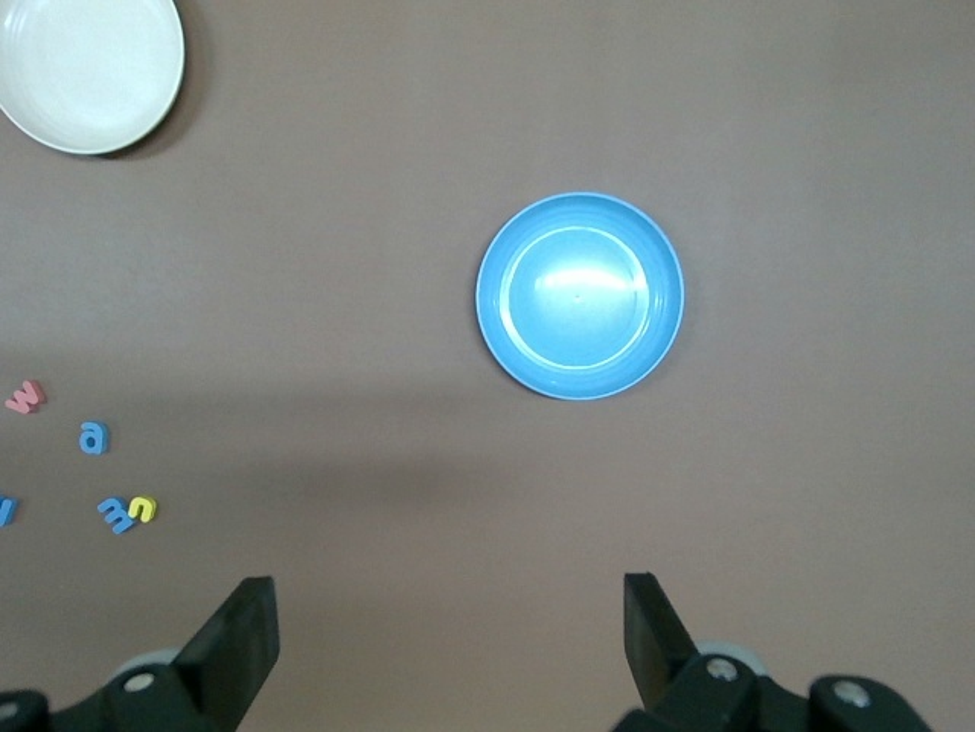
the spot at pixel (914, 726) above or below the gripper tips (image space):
below
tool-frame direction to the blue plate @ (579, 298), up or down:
up
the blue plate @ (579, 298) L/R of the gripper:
right
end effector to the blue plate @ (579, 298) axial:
43 centimetres
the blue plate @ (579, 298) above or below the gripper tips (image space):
above
